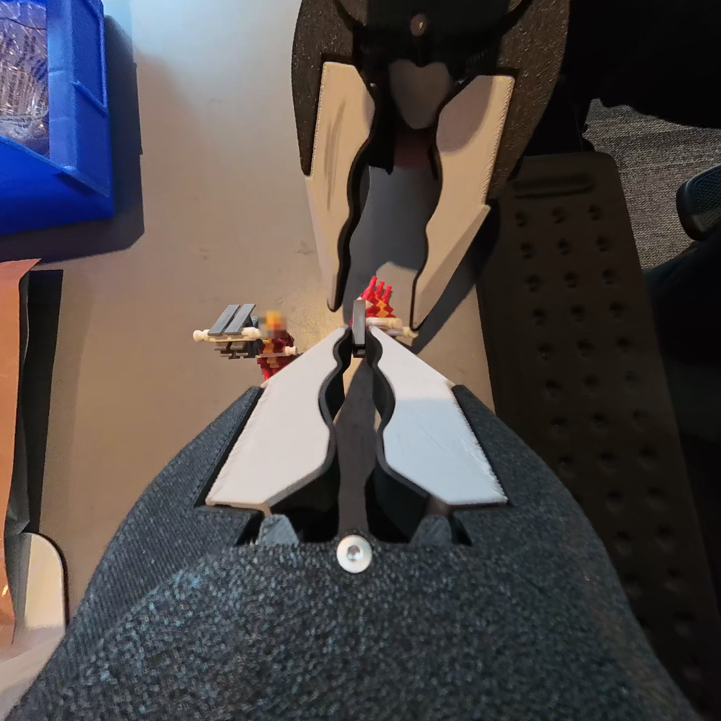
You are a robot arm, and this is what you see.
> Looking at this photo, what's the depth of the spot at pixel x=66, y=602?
It's roughly 7.8 in from the lens.
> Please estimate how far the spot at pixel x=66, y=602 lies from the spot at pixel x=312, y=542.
That's roughly 6.6 in.
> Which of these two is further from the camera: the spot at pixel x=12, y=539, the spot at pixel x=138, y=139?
That would be the spot at pixel x=138, y=139.
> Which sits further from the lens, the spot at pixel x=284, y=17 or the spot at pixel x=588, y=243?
The more distant is the spot at pixel x=284, y=17.
